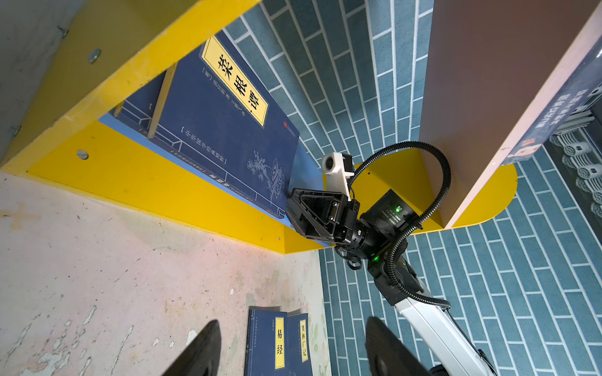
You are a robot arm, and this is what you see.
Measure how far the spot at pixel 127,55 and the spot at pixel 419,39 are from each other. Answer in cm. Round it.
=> The distance is about 53 centimeters.
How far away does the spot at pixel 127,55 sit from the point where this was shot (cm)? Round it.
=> That's 11 centimeters.
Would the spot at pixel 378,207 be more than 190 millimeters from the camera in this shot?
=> yes
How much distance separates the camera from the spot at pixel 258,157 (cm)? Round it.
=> 25 centimeters or so.
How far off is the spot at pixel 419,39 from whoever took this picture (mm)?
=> Maybe 432 millimeters.
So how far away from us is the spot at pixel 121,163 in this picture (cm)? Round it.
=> 26 centimeters, roughly.
